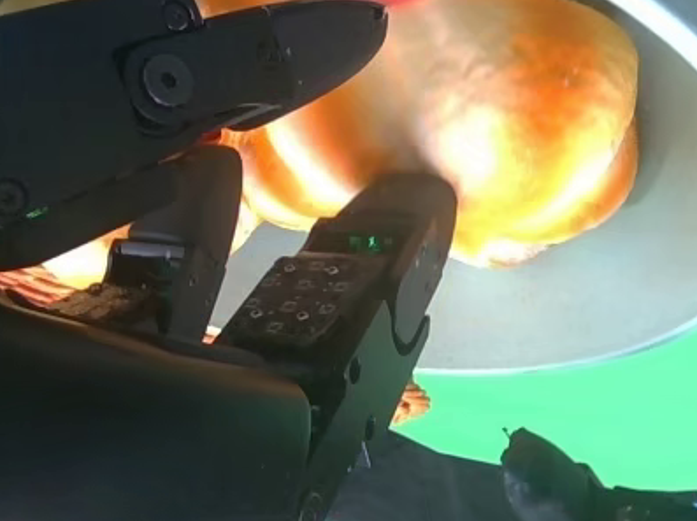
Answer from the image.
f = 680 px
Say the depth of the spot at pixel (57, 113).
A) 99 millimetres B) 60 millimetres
A)

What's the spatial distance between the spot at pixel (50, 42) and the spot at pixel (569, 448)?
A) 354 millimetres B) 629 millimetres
B)

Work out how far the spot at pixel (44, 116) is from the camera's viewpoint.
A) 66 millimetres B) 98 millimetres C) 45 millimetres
B)

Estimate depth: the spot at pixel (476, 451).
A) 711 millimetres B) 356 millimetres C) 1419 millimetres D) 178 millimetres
A)

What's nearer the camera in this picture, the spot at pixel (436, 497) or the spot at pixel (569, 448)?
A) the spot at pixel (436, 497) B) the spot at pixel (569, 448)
B)

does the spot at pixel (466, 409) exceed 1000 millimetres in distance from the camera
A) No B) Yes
A)

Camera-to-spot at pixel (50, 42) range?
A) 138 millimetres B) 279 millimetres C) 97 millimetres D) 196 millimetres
C)

